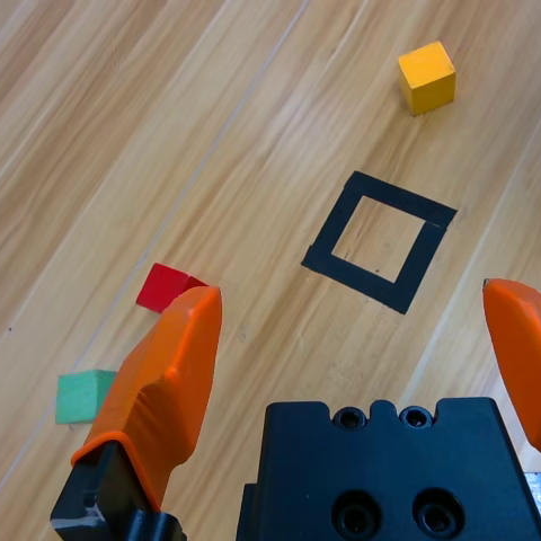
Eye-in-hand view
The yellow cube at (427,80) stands 39 millimeters high.
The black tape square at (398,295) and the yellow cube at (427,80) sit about 187 millimeters from each other.
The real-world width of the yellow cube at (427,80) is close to 47 millimeters.
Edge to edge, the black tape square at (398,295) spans 100 millimeters.
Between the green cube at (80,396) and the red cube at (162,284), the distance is 114 millimeters.
